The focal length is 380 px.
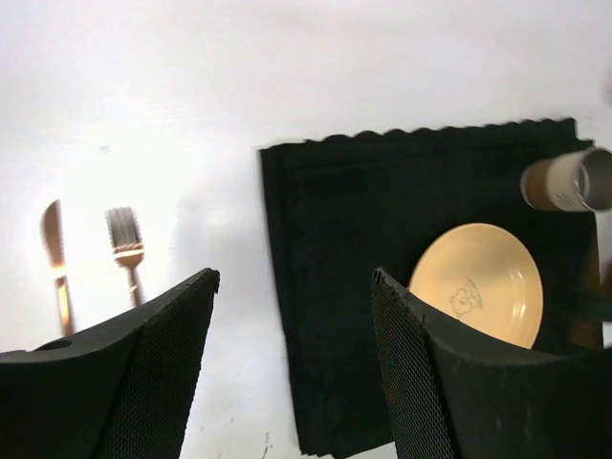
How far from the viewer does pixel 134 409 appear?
0.081 meters

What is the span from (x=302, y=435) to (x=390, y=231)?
25.2 cm

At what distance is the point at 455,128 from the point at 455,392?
1.548ft

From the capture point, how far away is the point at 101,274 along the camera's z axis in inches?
14.29

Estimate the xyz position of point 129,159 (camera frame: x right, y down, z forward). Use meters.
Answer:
(-0.174, -0.073, 0.369)

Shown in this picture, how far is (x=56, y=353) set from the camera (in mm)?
68

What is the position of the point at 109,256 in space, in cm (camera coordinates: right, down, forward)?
(-19.2, 2.3, 36.4)

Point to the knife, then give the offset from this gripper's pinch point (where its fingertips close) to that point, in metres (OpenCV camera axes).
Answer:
[55, 268], offset (-0.230, 0.017, 0.202)

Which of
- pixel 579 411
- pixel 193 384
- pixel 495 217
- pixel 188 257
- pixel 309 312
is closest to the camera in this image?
pixel 579 411

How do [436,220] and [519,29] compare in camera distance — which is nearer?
[436,220]

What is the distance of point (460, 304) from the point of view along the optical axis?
0.474 m

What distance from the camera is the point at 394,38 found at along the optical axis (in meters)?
0.450

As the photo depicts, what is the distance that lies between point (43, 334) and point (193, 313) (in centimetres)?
31.8

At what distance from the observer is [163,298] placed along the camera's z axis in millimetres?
111

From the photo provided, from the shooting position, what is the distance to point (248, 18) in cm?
40.0

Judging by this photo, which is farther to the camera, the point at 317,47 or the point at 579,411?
the point at 317,47

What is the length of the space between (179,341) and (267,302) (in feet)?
1.005

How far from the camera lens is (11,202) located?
341mm
